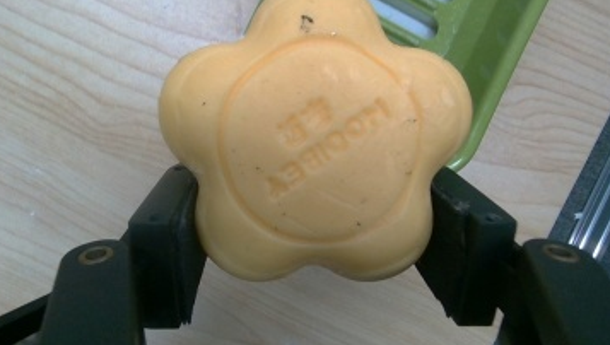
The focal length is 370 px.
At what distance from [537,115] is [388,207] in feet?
0.47

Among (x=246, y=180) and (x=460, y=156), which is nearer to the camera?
(x=246, y=180)

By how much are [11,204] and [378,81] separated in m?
0.17

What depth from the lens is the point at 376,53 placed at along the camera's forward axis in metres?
0.07

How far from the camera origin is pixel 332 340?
172 mm

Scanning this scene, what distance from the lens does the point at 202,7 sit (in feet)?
0.52

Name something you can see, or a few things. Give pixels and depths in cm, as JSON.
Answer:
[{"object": "green soap dish", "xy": [489, 28], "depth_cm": 15.8}, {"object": "orange flower-shaped soap", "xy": [316, 140], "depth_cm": 6.9}]

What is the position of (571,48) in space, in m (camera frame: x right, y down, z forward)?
(0.124, -0.058, 0.179)

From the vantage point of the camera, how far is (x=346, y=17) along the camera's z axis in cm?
7.2

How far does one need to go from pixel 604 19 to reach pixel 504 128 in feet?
0.23

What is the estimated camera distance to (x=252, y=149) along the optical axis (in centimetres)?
7.0

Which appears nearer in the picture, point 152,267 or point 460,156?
point 152,267

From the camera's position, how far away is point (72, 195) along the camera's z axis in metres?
0.15

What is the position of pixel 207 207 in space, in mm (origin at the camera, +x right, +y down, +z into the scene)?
(-20, 7, 77)

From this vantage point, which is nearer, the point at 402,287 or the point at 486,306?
the point at 486,306

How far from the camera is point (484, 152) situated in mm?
177

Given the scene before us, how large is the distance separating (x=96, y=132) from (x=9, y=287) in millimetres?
78

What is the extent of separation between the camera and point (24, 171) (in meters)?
0.15
